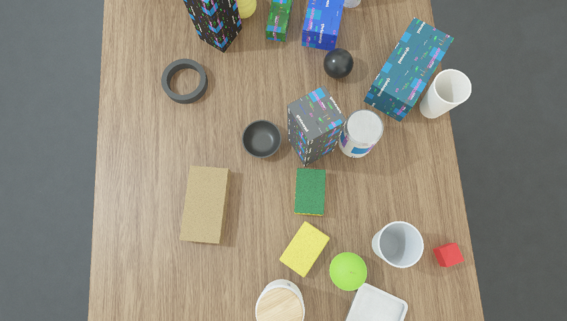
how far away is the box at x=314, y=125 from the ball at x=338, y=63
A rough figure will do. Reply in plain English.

roughly 10 inches

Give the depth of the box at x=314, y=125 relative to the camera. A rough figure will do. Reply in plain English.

About 24 inches.

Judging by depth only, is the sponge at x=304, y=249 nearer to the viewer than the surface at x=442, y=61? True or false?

true

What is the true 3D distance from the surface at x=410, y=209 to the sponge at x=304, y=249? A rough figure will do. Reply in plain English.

It's about 10 inches.

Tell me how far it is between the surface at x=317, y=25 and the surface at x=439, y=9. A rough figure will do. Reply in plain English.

48 inches

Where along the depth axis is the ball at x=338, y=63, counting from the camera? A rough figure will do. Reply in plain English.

I'd estimate 31 inches.

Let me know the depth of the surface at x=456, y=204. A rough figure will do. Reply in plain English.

Around 31 inches.

